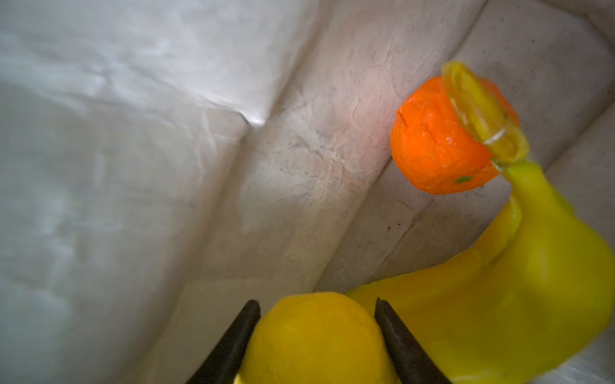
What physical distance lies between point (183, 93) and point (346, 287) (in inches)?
6.62

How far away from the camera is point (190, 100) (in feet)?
0.229

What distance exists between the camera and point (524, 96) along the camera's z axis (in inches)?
5.97

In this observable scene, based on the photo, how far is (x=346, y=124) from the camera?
0.433ft

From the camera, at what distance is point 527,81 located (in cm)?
15.1

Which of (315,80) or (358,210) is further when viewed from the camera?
(358,210)

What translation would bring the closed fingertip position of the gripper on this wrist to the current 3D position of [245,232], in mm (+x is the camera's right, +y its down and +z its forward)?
(-39, -27, 28)

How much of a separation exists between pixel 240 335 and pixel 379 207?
13.3 centimetres

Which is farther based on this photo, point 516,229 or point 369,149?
point 369,149

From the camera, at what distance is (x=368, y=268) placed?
17.7 centimetres

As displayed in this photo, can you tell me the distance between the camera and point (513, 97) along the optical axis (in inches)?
6.03

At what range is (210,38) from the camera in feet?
0.197

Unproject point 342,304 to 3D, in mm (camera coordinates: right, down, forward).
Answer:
(10, 39, 78)

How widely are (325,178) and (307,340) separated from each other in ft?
0.297

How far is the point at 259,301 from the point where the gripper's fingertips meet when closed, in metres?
0.061

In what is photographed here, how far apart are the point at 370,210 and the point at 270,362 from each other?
0.429ft

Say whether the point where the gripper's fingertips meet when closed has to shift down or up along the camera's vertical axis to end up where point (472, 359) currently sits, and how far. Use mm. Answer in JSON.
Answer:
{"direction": "down", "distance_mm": 19}

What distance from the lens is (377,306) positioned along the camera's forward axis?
0.081 m

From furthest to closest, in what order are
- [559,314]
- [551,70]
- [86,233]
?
[551,70], [559,314], [86,233]

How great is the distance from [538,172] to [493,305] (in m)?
0.058

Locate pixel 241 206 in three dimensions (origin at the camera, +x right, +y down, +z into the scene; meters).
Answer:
(-0.040, 0.009, 0.115)

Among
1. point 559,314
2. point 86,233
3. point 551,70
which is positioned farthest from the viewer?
point 551,70

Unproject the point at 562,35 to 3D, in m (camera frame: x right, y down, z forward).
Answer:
(0.168, -0.098, 0.146)

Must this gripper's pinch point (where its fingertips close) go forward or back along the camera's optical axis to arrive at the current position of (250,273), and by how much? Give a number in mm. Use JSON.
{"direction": "forward", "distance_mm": 39}

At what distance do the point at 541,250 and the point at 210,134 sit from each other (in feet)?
0.445

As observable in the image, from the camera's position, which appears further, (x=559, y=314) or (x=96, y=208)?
(x=559, y=314)

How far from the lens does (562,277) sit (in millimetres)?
82
